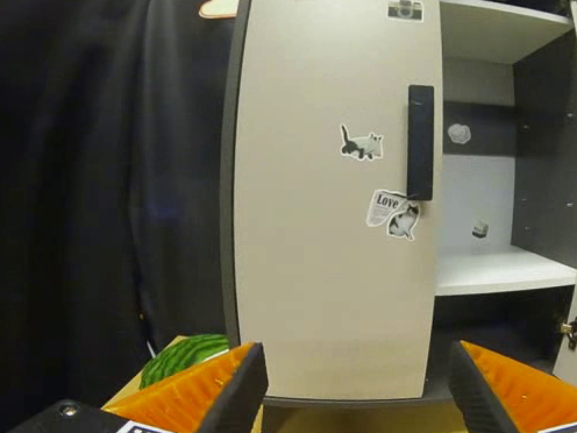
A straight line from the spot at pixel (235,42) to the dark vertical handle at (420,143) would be 10.4 in long.
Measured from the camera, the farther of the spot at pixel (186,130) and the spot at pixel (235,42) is the spot at pixel (186,130).
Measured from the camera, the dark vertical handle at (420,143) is 14.6 in away.
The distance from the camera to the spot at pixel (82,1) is 22.8 in.
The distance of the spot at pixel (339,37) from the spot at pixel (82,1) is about 24.2 in.
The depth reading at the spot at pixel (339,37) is 15.6 in.
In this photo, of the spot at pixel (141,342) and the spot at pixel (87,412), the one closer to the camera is the spot at pixel (87,412).
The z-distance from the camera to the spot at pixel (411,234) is 16.6 in.
